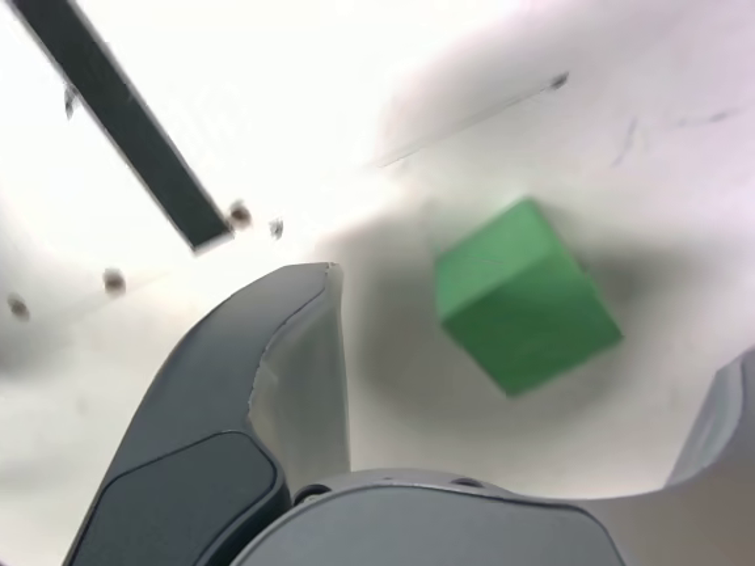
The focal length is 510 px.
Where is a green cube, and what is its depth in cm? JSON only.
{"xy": [521, 307], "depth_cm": 14.7}
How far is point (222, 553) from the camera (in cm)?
6.2
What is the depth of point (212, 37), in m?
0.15
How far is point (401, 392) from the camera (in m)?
0.22
